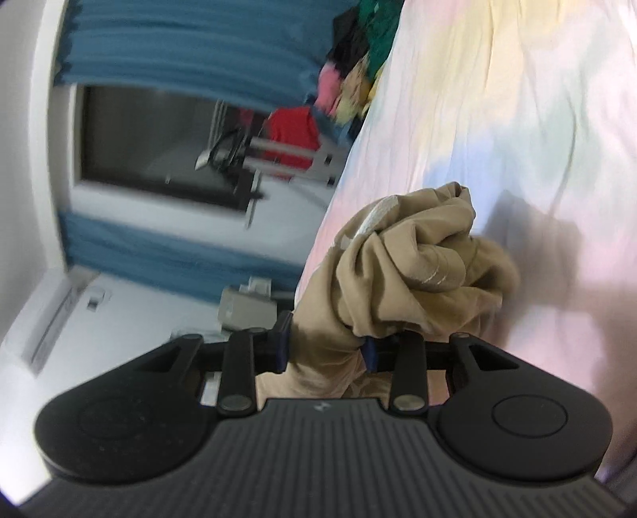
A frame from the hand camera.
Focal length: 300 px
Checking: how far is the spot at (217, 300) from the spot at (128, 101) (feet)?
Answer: Approx. 5.3 feet.
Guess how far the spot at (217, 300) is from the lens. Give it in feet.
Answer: Approx. 7.2 feet.
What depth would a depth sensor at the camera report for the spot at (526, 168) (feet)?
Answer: Approx. 0.7 feet.
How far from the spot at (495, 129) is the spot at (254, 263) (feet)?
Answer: Approx. 6.5 feet.
